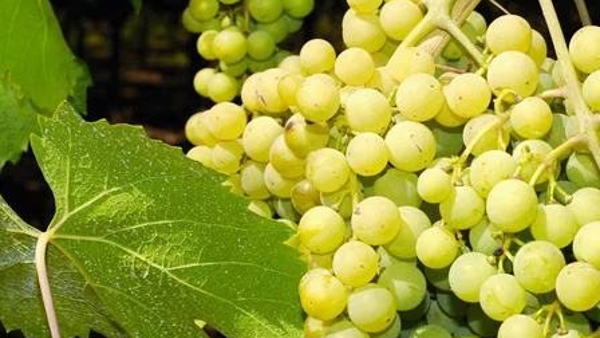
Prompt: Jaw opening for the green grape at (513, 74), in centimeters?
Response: 1.6

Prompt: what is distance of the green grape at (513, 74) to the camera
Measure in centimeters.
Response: 52.1

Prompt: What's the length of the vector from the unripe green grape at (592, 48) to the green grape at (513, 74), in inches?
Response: 1.0

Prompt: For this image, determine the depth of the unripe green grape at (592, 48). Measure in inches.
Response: 20.6

